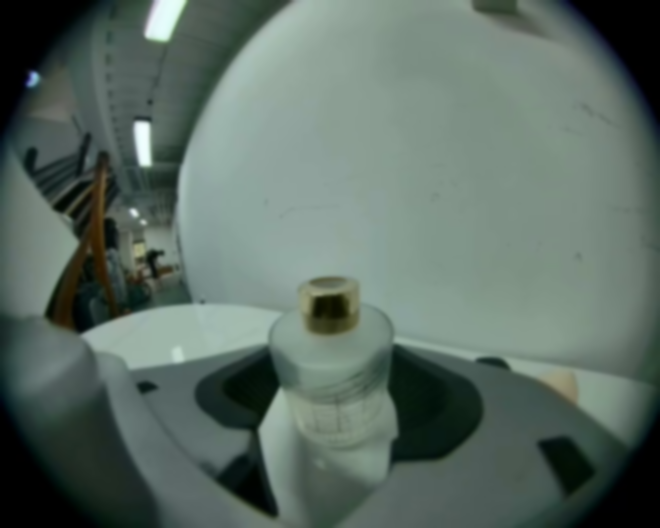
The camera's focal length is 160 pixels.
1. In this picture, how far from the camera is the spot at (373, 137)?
about 16.3 cm
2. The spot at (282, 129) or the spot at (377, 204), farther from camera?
the spot at (282, 129)
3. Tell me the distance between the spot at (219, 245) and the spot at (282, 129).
about 51.4 cm
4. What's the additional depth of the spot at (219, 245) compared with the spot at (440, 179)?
about 42.0 cm
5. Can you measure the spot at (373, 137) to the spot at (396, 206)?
about 9.8 cm
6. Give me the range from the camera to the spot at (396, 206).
about 16.9 cm
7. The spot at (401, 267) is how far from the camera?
about 17.9 cm
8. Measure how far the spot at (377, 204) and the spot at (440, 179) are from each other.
about 7.7 cm
